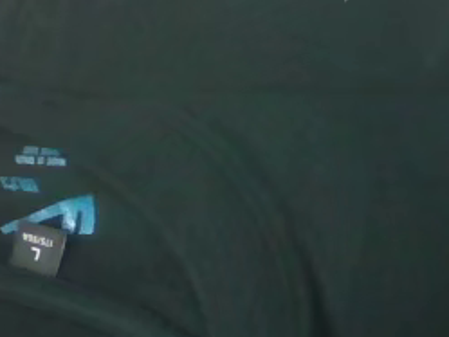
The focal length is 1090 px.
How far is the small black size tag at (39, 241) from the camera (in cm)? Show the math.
Physical size ≈ 1.4 cm
Opposite edges: (32, 271), (44, 225)
Size in pixels = √((44 - 32)² + (271 - 225)²) = 48 px
Depth = focal length · physical size / size in pixels = 1090 · 1.4 / 48 = 31.8 cm
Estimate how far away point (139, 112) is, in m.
0.326
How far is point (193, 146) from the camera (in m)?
0.312
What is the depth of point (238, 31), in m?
0.323
